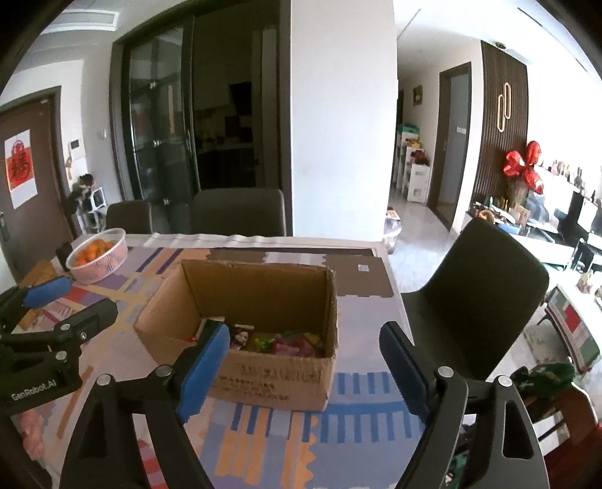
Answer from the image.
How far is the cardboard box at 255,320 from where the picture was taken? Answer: 14.8 in
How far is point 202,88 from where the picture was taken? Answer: 56.0 in
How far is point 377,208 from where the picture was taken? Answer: 54.8 in
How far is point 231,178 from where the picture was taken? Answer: 112.6 in
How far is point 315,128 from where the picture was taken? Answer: 45.8 in
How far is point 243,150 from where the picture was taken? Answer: 110.8 in
